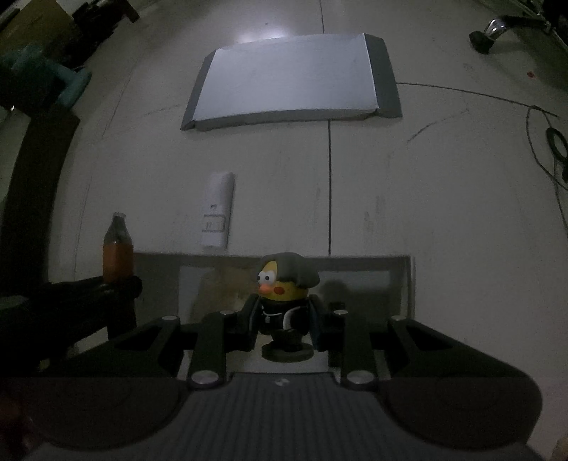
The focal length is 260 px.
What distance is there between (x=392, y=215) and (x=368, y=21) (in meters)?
0.536

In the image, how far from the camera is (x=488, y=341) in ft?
1.022

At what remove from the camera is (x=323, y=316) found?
105 millimetres

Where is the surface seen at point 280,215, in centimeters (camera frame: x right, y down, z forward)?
(-1.2, -4.2, 42.0)

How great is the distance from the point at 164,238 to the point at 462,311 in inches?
20.23

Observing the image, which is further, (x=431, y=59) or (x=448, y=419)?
(x=431, y=59)

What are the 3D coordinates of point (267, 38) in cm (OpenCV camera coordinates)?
(-5.0, -51.2, 52.1)

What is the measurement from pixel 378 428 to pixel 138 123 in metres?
0.704

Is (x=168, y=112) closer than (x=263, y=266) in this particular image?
No

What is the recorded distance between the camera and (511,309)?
311 millimetres

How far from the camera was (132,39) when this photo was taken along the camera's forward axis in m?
0.683

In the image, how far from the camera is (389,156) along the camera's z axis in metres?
0.396

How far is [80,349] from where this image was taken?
43.2 centimetres

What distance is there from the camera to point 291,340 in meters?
0.123

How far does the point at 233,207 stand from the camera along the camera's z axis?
1.440 feet

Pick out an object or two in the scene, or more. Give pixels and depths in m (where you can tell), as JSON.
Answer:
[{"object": "open box", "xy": [403, 284]}, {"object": "pale floor", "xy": [426, 199], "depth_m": 0.371}, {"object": "yellow duck figurine", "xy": [286, 287], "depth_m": 0.125}, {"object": "white remote", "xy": [218, 209], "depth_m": 0.436}]

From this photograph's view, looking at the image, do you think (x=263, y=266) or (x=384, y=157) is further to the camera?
(x=384, y=157)

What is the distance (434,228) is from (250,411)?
396 millimetres
